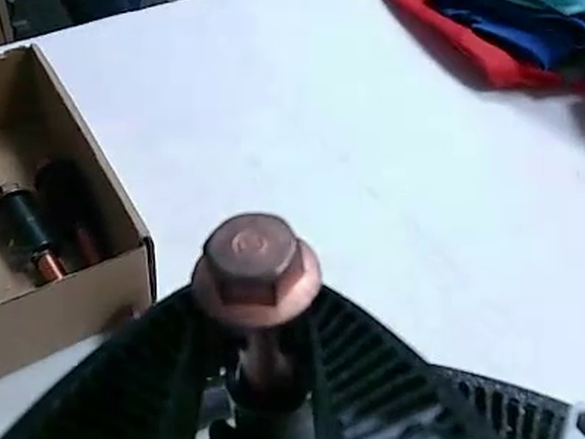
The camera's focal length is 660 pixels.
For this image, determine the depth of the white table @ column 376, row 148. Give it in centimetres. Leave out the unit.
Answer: 40
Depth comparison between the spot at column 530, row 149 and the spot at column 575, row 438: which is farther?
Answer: spot at column 530, row 149
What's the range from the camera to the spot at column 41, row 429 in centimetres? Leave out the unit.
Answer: 9
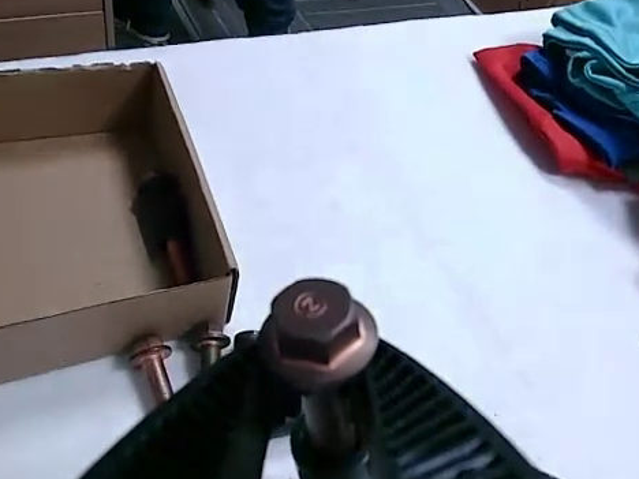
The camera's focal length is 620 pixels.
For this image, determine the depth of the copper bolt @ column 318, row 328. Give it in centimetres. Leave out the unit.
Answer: 11
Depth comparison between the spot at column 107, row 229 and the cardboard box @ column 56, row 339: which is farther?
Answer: spot at column 107, row 229
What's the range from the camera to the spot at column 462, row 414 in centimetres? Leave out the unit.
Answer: 10
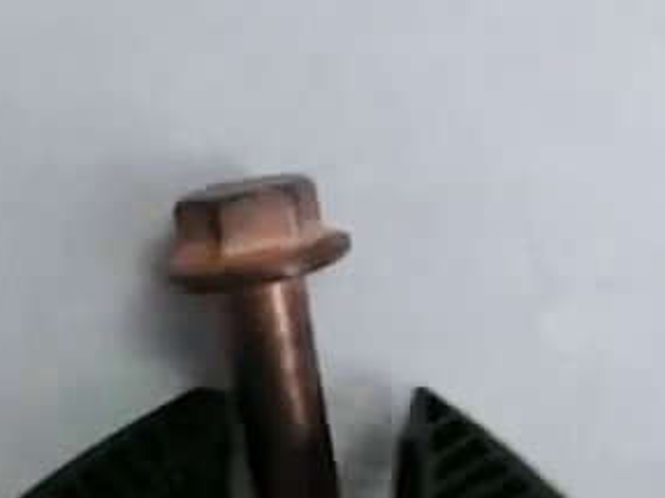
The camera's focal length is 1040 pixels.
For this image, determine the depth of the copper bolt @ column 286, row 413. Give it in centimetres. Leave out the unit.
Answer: 12
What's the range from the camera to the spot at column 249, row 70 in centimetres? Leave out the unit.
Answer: 12
